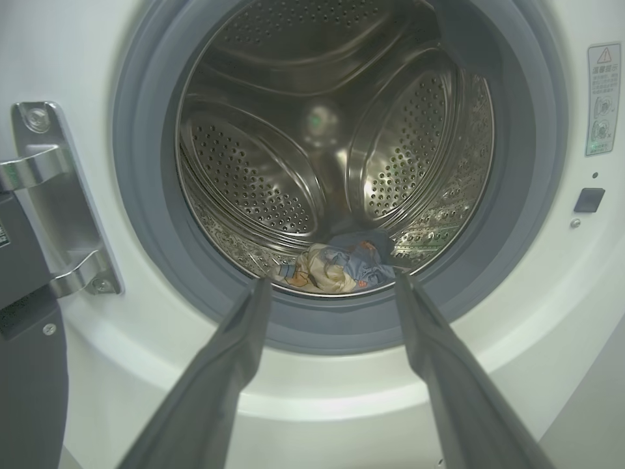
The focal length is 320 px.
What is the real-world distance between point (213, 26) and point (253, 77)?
352 millimetres

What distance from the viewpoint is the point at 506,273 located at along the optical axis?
28.2 centimetres

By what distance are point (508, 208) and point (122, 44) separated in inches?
11.78

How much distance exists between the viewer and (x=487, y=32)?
0.201 m

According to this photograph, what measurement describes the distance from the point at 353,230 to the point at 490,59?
17.46 inches

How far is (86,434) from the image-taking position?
0.318 metres

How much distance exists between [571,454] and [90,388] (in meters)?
0.706

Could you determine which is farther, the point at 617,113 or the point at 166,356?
the point at 166,356

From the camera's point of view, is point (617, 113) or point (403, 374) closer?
point (617, 113)

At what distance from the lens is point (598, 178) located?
0.798 ft

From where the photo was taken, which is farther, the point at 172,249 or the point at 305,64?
the point at 305,64

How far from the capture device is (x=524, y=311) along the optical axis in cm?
30.5

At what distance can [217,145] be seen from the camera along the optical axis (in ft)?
1.856

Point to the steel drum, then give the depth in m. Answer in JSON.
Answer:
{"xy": [329, 150], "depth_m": 0.570}

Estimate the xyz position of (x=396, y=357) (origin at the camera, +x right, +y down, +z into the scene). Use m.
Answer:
(0.090, 0.132, 0.327)

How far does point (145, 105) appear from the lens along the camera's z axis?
0.203m

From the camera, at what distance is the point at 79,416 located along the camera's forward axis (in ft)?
0.996

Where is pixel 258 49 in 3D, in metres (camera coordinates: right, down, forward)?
(-0.081, -0.276, 0.498)
